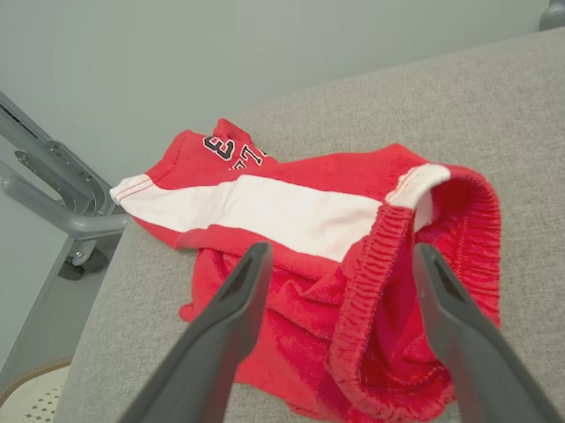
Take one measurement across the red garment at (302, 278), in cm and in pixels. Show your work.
Physical size: about 12.3 cm
Opposite edges: (285, 400), (320, 157)
Size in pixels = sqrt((320 - 285)^2 + (400 - 157)^2) = 246 px
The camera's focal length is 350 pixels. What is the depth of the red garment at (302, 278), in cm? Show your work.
Depth = focal length * physical size / size in pixels = 350 * 12.3 / 246 = 17.5 cm
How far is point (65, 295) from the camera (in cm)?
83.5
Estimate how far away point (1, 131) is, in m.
0.690
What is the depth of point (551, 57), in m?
0.263
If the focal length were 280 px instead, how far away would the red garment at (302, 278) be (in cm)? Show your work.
Depth = focal length * physical size / size in pixels = 280 * 12.3 / 246 = 14.0 cm
